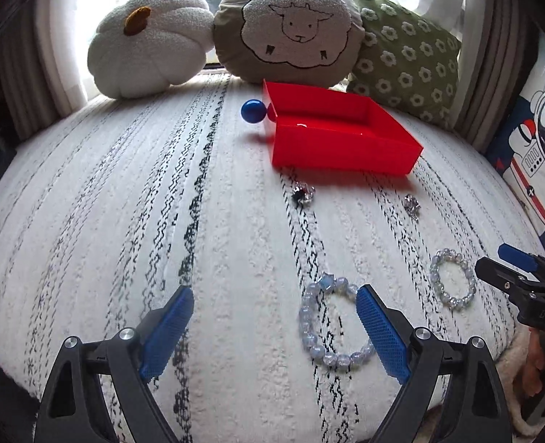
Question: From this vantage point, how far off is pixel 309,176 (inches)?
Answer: Somewhere near 9.7 in.

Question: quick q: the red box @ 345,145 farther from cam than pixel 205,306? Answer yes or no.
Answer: yes

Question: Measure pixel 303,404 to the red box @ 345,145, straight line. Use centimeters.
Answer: 24.4 cm or so.

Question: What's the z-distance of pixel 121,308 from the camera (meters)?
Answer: Roughly 0.130 m.

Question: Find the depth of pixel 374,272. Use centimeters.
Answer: It's roughly 17.3 cm from the lens.

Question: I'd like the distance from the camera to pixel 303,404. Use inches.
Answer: Roughly 4.1 in.

